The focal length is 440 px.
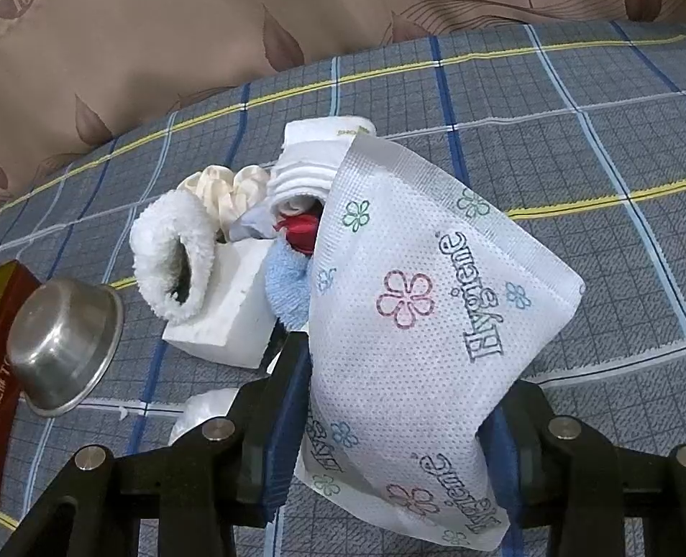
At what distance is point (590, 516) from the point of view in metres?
0.053

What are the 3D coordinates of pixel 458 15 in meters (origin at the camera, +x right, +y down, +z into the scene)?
(0.119, -0.279, 0.399)

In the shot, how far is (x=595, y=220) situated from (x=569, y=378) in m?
0.106

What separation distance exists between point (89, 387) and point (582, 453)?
319 mm

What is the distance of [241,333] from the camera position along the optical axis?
22.9cm

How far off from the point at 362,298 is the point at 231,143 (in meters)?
0.374

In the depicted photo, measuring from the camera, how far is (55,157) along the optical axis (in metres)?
0.549

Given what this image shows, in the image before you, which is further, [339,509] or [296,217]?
[296,217]

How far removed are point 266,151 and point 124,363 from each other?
224 millimetres

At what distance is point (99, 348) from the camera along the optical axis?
294 millimetres

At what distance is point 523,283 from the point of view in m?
0.091

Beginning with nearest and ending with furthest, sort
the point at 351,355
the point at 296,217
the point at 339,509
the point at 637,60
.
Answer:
the point at 351,355, the point at 339,509, the point at 296,217, the point at 637,60

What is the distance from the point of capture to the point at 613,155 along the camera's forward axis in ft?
0.847

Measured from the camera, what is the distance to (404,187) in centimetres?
10.1

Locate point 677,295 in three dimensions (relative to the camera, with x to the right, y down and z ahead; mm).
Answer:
(173, 14, 184)

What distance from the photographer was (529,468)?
0.223 feet

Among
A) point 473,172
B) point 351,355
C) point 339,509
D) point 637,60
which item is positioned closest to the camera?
point 351,355

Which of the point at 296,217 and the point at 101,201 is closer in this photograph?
the point at 296,217

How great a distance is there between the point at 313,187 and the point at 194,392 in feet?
0.463

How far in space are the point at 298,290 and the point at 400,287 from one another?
0.411 ft

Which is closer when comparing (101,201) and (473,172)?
(473,172)

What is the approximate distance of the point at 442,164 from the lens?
0.307 meters

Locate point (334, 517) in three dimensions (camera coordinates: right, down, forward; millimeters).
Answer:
(-6, 109, 181)
